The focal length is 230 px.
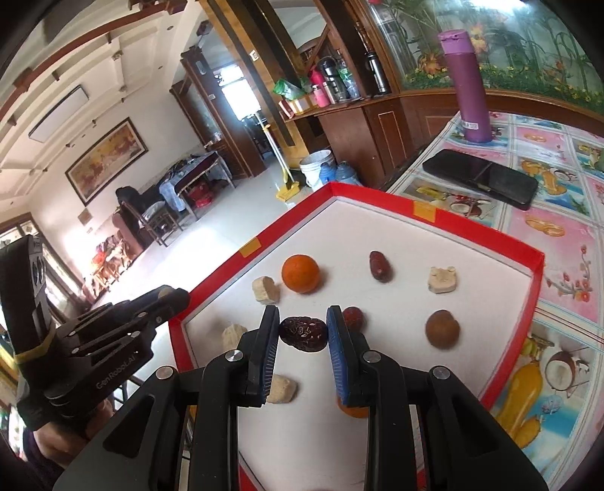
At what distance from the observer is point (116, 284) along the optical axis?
3070 mm

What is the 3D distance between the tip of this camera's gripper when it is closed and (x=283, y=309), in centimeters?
7.8

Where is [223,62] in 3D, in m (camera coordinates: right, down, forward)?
(-1.459, -3.590, 3.131)

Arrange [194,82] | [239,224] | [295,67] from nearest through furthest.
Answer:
[295,67]
[239,224]
[194,82]

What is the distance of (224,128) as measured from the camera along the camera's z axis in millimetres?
3121

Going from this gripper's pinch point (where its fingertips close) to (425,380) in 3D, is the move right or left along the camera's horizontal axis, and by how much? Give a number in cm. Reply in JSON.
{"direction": "right", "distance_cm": 4.5}

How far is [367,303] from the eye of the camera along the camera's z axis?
0.577 feet

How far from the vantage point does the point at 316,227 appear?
0.28m

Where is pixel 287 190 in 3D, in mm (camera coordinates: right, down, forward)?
(-131, -638, 2332)

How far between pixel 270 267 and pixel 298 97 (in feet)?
5.93

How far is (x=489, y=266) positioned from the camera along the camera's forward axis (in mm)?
146

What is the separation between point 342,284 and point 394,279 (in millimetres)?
45

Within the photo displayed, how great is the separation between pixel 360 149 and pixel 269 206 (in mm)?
1259

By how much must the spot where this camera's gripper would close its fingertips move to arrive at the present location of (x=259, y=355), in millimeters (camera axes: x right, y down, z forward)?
(-17, 3, -48)

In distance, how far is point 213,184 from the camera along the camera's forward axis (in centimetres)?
395.0

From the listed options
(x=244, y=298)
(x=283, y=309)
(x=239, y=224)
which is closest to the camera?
(x=283, y=309)

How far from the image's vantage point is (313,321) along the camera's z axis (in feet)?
0.39

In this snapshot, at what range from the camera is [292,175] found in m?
2.38

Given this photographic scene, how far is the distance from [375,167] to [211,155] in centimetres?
283.6

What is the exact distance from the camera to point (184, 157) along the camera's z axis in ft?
13.82

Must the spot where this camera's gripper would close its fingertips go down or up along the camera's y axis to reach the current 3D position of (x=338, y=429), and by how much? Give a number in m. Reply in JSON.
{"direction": "down", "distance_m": 0.076}

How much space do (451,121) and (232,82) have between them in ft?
14.04

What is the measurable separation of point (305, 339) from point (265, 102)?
227.8 cm

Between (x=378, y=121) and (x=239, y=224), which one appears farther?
(x=239, y=224)

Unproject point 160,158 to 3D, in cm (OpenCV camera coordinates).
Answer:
(-288.7, -192.6, 388.0)

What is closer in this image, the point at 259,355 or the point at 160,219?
the point at 259,355

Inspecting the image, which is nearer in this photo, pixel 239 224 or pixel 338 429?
pixel 338 429
